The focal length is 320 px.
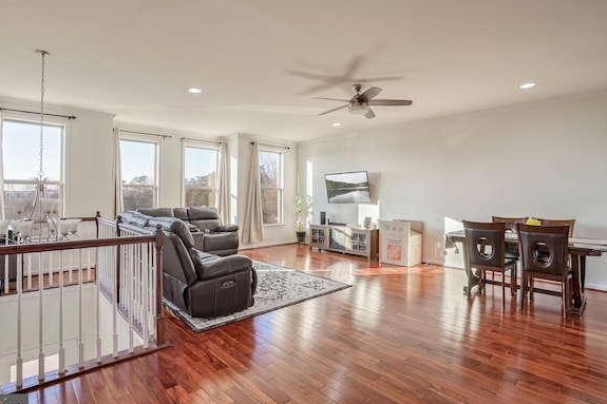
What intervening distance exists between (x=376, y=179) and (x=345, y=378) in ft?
17.1

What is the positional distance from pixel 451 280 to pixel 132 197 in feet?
19.9

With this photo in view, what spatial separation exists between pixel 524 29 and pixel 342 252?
5340mm

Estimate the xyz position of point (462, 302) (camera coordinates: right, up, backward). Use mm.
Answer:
(1976, -1241, -4110)

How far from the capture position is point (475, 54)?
131 inches

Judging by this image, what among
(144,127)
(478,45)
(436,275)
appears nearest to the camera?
(478,45)

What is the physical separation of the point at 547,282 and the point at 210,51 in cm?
562

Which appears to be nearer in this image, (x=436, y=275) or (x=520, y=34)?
(x=520, y=34)

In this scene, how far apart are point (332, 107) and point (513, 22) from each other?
9.51ft

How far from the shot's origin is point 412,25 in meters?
2.75

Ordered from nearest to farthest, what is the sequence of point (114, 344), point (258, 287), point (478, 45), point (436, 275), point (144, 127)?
1. point (114, 344)
2. point (478, 45)
3. point (258, 287)
4. point (436, 275)
5. point (144, 127)

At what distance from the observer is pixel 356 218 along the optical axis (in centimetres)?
757

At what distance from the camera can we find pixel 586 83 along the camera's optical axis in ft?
14.0

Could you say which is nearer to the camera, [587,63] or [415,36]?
[415,36]

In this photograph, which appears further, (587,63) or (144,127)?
(144,127)

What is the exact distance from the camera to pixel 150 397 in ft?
6.95

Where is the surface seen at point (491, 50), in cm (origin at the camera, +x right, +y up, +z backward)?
(186, 151, -322)

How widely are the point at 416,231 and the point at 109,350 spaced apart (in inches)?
214

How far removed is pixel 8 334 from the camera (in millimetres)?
3815

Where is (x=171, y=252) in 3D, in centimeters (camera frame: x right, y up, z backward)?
(-139, -53, -336)

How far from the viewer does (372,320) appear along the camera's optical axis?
3.49 meters

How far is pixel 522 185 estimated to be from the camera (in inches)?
208

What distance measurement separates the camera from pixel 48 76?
3843 millimetres
